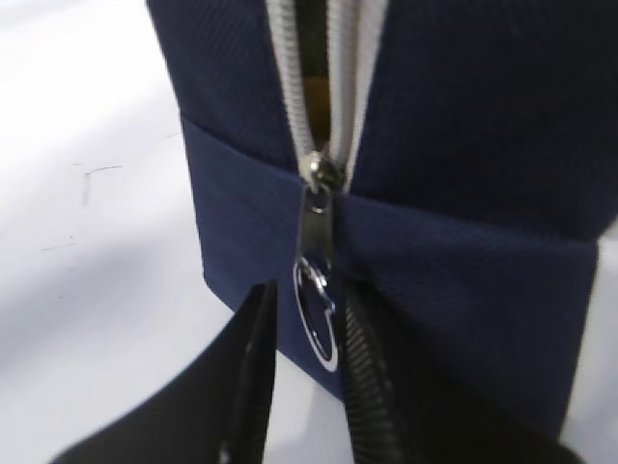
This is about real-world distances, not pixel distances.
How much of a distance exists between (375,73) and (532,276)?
48 millimetres

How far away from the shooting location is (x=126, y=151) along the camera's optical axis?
0.294 metres

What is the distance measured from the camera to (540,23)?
2.40 inches

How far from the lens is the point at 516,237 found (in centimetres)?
8.5

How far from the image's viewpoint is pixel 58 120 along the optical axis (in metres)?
0.331

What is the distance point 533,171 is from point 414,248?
0.097ft

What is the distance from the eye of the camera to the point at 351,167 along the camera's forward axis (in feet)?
0.309

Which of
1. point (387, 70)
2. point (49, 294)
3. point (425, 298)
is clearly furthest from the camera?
point (49, 294)

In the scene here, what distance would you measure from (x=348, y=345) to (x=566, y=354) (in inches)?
1.79

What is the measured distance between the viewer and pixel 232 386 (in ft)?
0.244

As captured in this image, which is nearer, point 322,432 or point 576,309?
point 576,309

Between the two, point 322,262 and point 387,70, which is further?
point 322,262

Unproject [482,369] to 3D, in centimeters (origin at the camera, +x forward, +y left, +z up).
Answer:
(10.6, -3.8, -3.4)

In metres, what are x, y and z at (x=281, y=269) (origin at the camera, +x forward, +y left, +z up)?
(0.135, 0.009, -0.016)

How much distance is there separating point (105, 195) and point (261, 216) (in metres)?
0.167

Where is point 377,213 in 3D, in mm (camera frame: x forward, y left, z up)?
(98, -14, 0)

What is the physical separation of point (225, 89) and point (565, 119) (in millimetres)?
65

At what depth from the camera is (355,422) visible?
0.103m

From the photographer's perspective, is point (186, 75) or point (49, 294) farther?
point (49, 294)

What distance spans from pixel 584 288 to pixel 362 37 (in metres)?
0.062

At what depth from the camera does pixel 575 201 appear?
76mm

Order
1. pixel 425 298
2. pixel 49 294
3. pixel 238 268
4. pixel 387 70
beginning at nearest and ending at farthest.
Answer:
pixel 387 70 < pixel 425 298 < pixel 238 268 < pixel 49 294

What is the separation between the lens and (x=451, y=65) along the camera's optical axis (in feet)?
0.222
